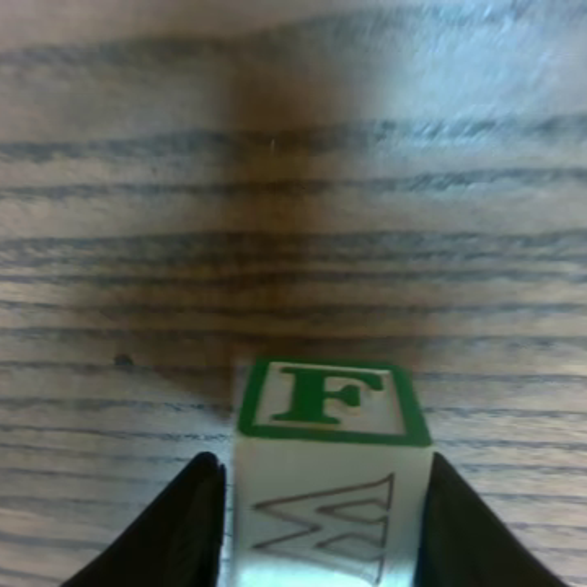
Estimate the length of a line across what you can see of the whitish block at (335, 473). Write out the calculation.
Real span ≈ 2.8 cm
Endpoints: (235, 472), (427, 475)
Span in pixels = √((427 − 235)² + (475 − 472)²) = 192 px
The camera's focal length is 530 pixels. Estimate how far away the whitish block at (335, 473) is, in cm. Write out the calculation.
Depth = focal length × real span / span in pixels = 530 × 2.8 / 192 = 7.7 cm
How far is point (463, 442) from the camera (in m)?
0.109
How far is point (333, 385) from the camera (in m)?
0.089
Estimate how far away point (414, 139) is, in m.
0.092
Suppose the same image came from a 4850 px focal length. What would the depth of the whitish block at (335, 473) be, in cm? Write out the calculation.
Depth = focal length × real span / span in pixels = 4850 × 2.8 / 192 = 70.7 cm
